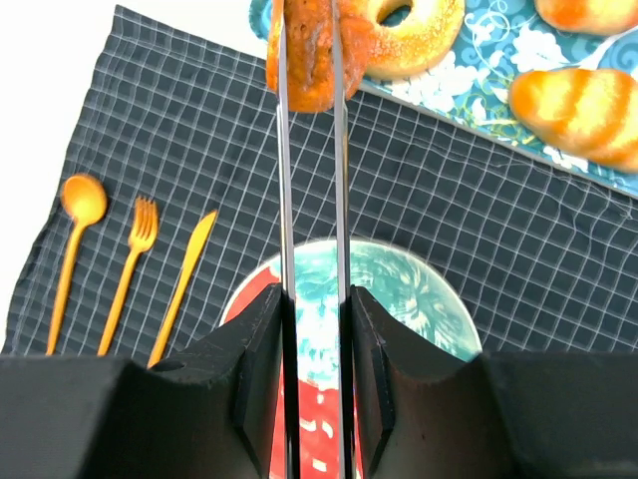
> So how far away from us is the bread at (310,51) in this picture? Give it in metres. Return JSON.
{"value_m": 0.144}
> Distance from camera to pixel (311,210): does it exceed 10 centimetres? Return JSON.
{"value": true}
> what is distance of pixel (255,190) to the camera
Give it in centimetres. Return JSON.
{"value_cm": 33.7}
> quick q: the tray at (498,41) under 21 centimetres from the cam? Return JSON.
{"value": false}
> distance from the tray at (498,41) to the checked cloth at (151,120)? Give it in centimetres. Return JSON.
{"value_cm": 29.9}
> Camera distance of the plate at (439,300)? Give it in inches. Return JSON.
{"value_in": 12.1}
